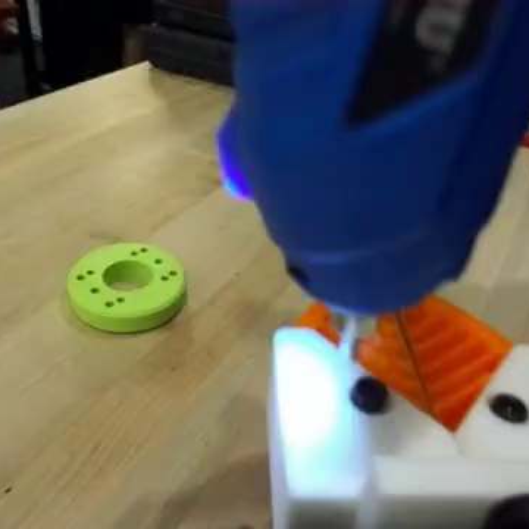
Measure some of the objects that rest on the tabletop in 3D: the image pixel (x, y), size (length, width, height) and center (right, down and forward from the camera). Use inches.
1. green round disc: [125, 287], [3.3, 3.2, 0.8], [-4.1, 0.8, 16.1] in

